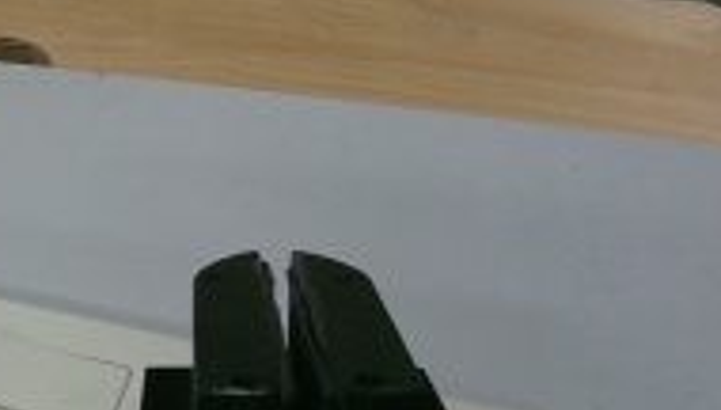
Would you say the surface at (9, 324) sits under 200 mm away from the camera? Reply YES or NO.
YES

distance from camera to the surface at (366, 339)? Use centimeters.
Approx. 8.3 cm

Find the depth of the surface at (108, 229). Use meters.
Approx. 0.191 m

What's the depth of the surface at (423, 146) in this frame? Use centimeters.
Approx. 21.8 cm

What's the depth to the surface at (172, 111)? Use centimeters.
Approx. 22.2 cm

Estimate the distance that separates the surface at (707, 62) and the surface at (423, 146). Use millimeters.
Approx. 115 mm

